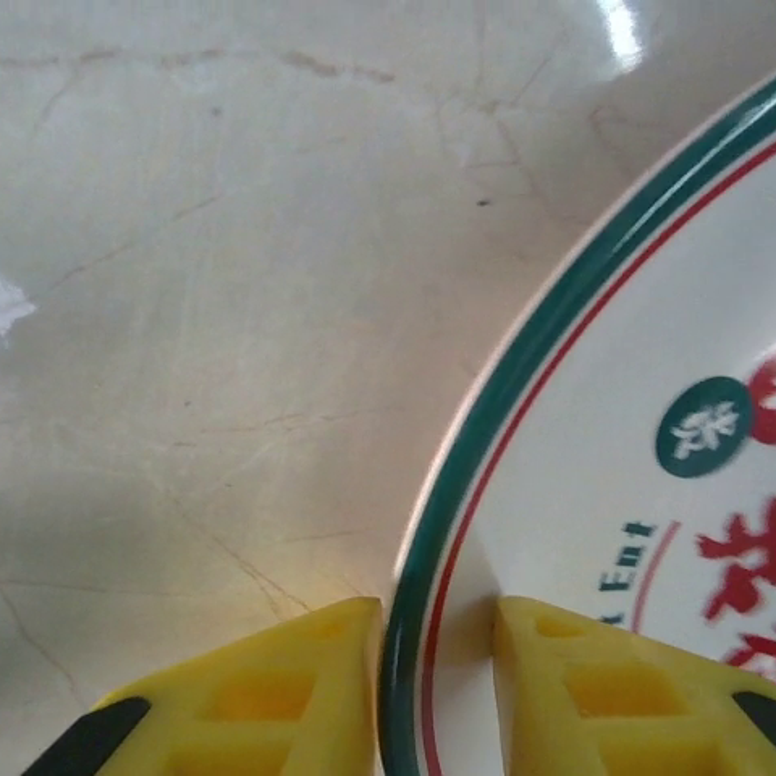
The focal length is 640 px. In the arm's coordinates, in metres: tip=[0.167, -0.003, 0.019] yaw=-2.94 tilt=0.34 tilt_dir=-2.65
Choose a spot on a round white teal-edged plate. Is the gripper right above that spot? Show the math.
Round white teal-edged plate: pixel (702, 453)
Where the gripper would land: (435, 626)
Error right in the image ≈ 0.042 m
Error up in the image ≈ 0.022 m
Image right, in the arm's axes = (cos(yaw), sin(yaw)) = (cos(-2.94), sin(-2.94)) = (-0.980, -0.200)
Image up, in the arm's axes = (-sin(yaw), cos(yaw)) = (0.200, -0.980)
Move = error right × image right + error up × image up = 0.042 × (-0.980, -0.200) + 0.022 × (0.200, -0.980) = (-0.037, -0.030) m
New position = tip + move = (0.167, -0.003) + (-0.037, -0.030) = (0.130, -0.033) m
Distance to move = √((-0.037)² + (-0.030)²) = 0.048 m
Lined up (within 0.02 m)? 0.048 ≥ 0.02, so no
